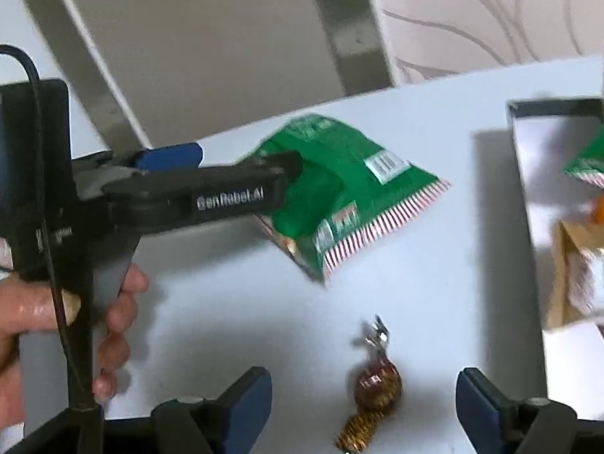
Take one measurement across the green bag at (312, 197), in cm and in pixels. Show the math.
Real size ≈ 9.4 cm
Edge pixels: (266, 231), (384, 146)
Size in the image = √((384 - 266)² + (231 - 146)²) = 145 px
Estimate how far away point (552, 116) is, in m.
0.310
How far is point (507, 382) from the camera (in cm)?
22.5
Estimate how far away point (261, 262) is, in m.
0.325
